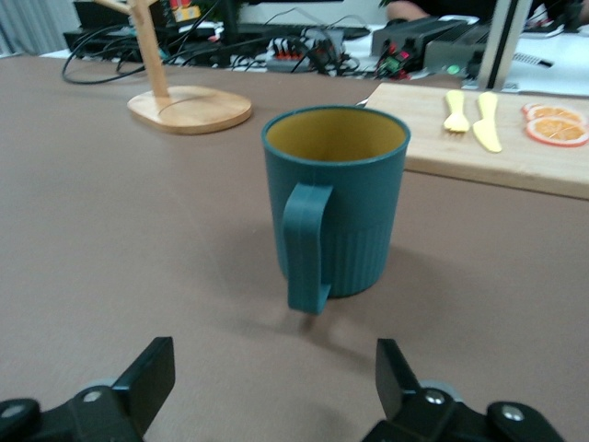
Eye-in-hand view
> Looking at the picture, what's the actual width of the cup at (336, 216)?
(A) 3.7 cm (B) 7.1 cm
B
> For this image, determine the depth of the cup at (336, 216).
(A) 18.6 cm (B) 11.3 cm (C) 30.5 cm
A
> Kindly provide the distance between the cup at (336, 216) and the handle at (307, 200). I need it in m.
0.025 m
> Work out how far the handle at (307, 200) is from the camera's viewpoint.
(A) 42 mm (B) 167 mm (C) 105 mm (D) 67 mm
B
